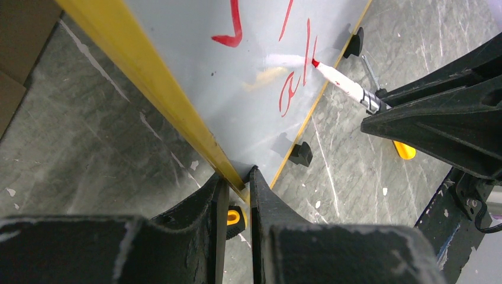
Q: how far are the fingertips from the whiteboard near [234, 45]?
Distance is 8.6 centimetres.
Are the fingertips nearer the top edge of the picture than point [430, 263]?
Yes.
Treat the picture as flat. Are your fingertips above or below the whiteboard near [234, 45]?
In the picture, the fingertips are below the whiteboard near [234, 45].
